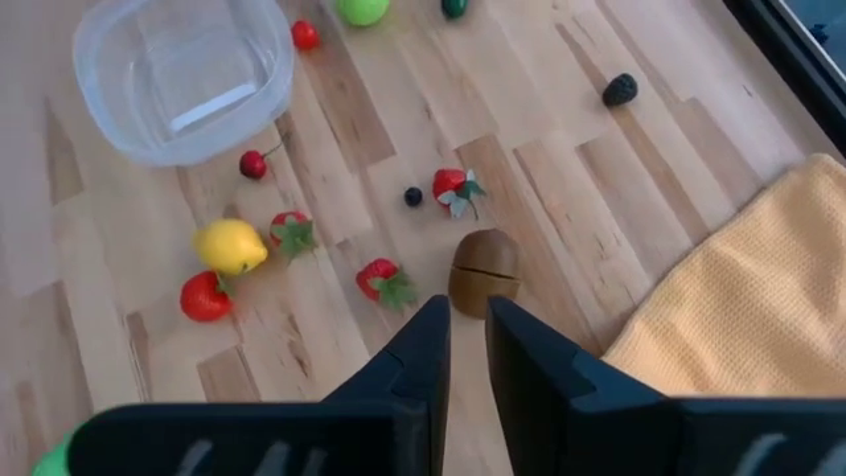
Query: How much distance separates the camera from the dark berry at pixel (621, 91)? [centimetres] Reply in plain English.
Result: Close to 35.2 centimeters.
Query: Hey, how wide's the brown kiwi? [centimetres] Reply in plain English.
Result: roughly 4.5 centimeters
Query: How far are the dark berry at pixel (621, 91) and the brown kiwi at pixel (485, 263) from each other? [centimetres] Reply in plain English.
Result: Estimated: 19.2 centimeters.
